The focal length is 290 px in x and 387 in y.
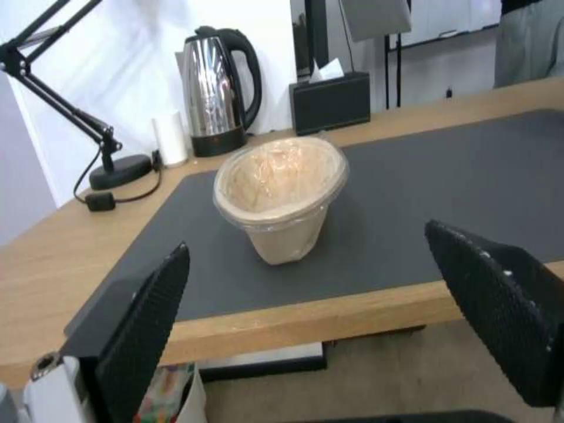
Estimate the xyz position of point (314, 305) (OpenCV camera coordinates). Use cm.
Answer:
(2.9, 5.9, 24.9)

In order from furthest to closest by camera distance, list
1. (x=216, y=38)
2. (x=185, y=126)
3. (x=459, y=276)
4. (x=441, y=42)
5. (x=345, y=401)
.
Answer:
1. (x=441, y=42)
2. (x=345, y=401)
3. (x=185, y=126)
4. (x=216, y=38)
5. (x=459, y=276)

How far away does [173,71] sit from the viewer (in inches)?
31.26

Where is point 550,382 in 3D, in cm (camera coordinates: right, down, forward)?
(6.5, 3.0, 6.9)

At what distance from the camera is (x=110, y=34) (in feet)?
2.51

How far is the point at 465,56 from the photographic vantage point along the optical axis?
2.57 metres

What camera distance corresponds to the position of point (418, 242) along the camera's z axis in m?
0.30

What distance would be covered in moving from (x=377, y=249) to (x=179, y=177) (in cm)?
47.3

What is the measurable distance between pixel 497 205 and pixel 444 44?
9.142ft

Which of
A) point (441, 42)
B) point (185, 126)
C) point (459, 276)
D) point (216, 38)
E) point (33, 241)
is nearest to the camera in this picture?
point (459, 276)

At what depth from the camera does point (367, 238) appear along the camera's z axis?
12.54 inches

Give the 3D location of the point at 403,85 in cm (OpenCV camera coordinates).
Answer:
(115.9, -91.9, 268.9)

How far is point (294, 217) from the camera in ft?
0.78

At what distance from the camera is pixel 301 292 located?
266mm

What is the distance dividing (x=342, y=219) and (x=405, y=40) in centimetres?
254.9

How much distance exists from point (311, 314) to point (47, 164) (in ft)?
3.28

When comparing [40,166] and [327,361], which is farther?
[327,361]

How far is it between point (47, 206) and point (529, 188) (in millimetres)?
1172

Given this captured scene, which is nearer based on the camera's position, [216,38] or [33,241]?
[33,241]

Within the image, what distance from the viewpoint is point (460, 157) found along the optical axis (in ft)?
1.48

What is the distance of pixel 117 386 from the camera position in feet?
0.24

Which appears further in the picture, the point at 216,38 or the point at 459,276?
the point at 216,38

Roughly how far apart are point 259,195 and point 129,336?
0.29m
